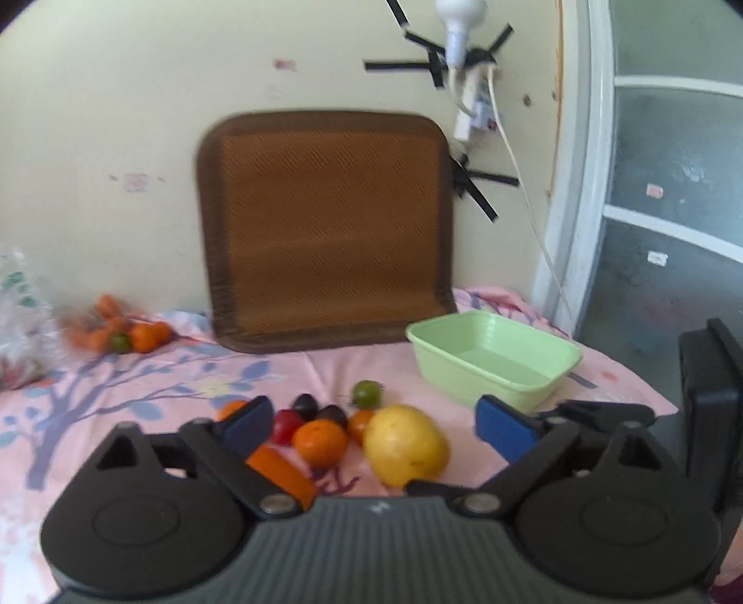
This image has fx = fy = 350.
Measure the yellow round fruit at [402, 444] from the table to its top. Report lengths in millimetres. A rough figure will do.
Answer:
Its top is 57 mm up.
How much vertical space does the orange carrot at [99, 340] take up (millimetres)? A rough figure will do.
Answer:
I'd say 23 mm.
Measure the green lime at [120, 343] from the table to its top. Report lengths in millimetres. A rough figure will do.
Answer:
I'd say 18 mm.
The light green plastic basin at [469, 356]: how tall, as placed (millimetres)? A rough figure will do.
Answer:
Its top is 54 mm up.
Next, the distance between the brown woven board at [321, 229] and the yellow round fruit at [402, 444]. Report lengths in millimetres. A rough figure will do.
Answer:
It's about 355 mm.
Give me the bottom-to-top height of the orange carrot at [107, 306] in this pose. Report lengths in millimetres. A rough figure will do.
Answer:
It stands 53 mm high.
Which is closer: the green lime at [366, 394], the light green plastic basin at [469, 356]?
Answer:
The green lime is in front.
